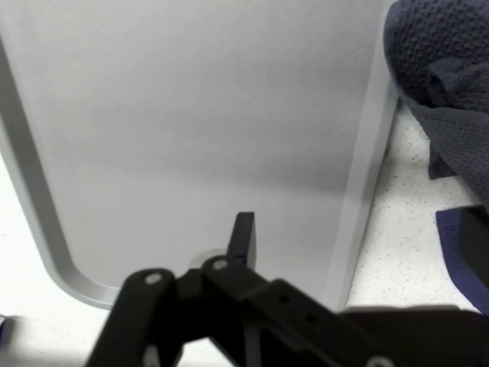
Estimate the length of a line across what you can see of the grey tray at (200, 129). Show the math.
Physical size ≈ 30.5 cm
Edges: (3, 154), (384, 154)
Apparent size = 384 − 3 = 381 px
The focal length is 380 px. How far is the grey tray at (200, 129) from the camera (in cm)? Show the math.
Distance from the camera = focal length × physical size ÷ apparent size = 380 × 30.5 ÷ 381 = 30.4 cm
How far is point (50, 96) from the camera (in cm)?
29.4
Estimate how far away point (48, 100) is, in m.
0.296
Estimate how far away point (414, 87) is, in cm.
24.1
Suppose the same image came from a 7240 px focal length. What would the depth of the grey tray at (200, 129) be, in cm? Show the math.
Distance from the camera = focal length × physical size ÷ apparent size = 7240 × 30.5 ÷ 381 = 579.6 cm
